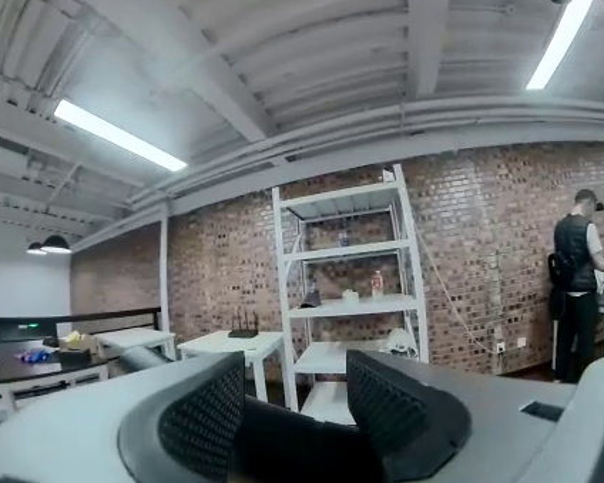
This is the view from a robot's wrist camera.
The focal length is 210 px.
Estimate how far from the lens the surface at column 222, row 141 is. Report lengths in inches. I'd say 94.8 inches.
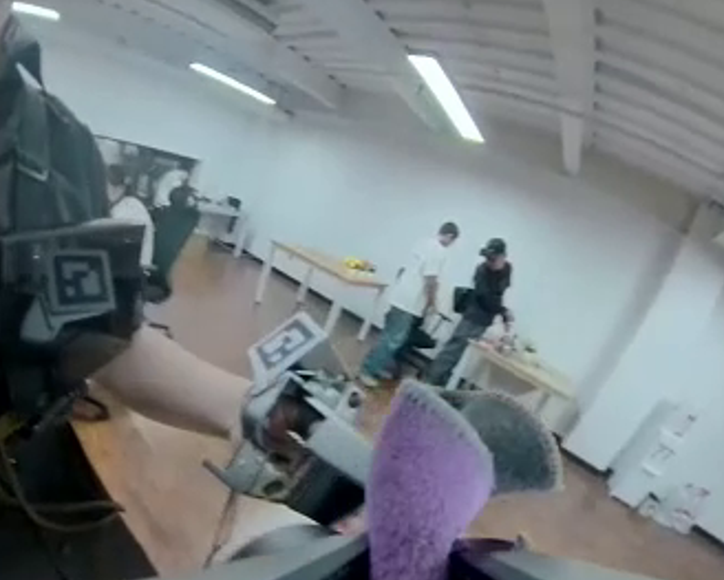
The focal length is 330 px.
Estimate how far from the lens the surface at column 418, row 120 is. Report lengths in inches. I'd say 163.6 inches.
